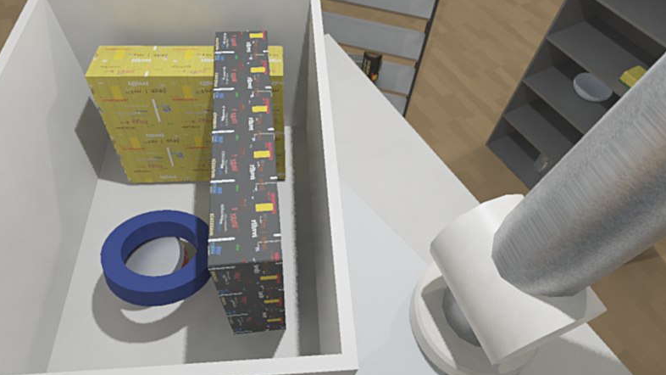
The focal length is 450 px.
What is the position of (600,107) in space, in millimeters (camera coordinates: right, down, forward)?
(860, -259, 1433)

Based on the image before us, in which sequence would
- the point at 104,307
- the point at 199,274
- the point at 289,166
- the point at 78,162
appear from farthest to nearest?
the point at 289,166 > the point at 78,162 > the point at 104,307 > the point at 199,274

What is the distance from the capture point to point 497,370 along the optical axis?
460 millimetres

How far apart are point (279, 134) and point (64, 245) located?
0.272 metres

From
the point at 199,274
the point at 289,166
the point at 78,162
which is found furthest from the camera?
the point at 289,166

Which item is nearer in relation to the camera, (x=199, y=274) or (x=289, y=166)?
(x=199, y=274)

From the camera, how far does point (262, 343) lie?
49.0cm

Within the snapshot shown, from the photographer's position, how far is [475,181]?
167.4 centimetres

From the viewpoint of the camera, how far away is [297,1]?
49.5 centimetres

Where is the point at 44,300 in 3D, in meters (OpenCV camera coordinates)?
(-0.296, 0.115, 0.456)

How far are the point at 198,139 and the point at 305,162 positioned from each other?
0.157m

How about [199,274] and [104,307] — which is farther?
[104,307]

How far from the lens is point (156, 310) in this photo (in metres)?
0.501

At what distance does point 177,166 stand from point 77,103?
0.137 m

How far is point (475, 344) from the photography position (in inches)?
18.48

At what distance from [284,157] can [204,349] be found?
24.3cm

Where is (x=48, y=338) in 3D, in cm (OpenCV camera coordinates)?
(-29.5, 15.6, 46.3)

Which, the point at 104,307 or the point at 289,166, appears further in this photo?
the point at 289,166

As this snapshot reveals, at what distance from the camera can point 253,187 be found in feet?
1.257

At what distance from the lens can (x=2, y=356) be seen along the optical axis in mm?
389

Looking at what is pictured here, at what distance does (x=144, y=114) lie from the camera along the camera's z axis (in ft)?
1.646

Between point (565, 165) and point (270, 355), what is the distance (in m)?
0.347

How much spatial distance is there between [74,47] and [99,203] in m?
0.193
